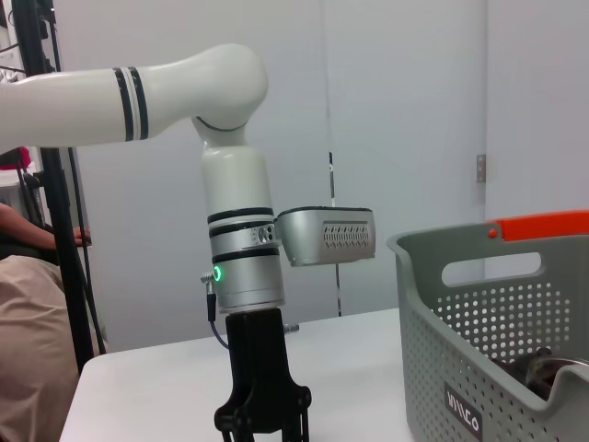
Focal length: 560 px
Is pixel [230, 166] further back in the scene than pixel [425, 165]? Return a boolean.

False

the depth at pixel [459, 67] in centimetres? Reply in plain English.

It's roughly 85.5 centimetres from the lens.

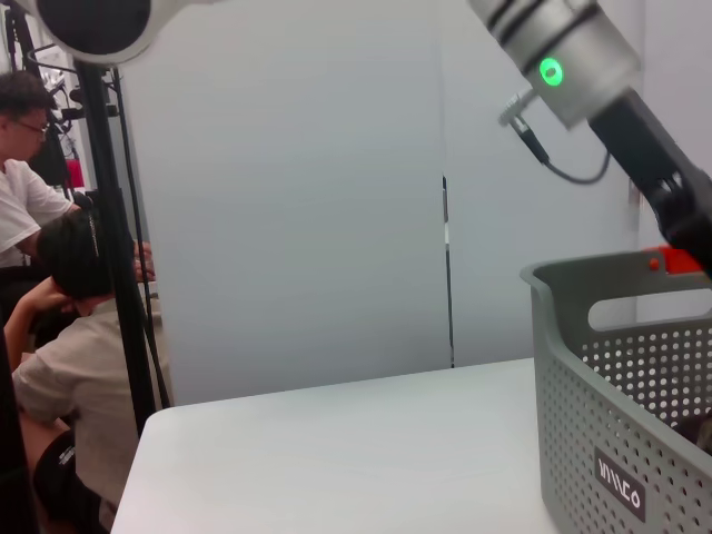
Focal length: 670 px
Is pixel [411, 254] further back in the scene than pixel [135, 340]? Return a boolean.

False

the depth at pixel [520, 443] in centimetres? Reply in plain English.

It's roughly 65.4 centimetres from the lens.

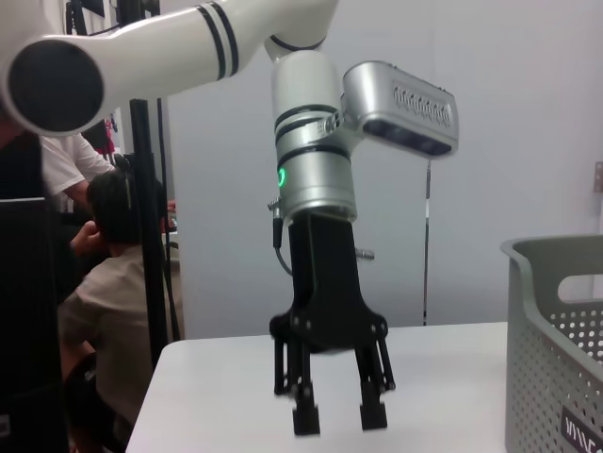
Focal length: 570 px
Is pixel [562, 246] further back in the scene than pixel [545, 198]? Return a boolean.

False

the depth at pixel [233, 263] in centimetres? Reply in plain English.

It's roughly 89.4 centimetres from the lens.

